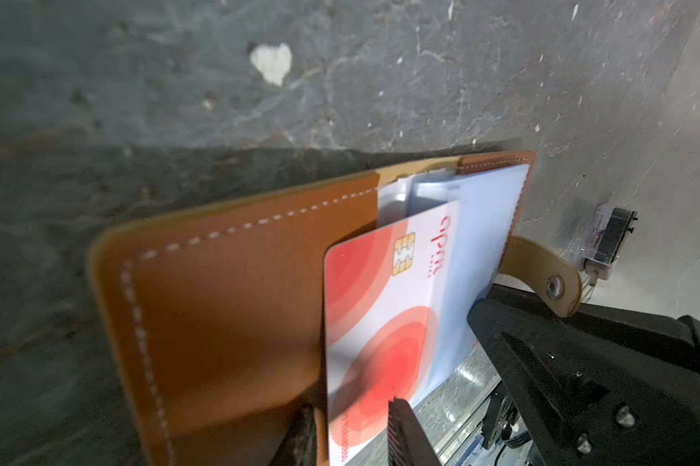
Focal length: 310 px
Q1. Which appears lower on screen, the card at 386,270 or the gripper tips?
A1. the gripper tips

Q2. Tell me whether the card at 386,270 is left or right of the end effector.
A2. right

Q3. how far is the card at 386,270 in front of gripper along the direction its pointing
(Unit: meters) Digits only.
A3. 0.015

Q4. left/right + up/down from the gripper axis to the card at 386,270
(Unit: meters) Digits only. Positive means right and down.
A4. [0.010, -0.042]

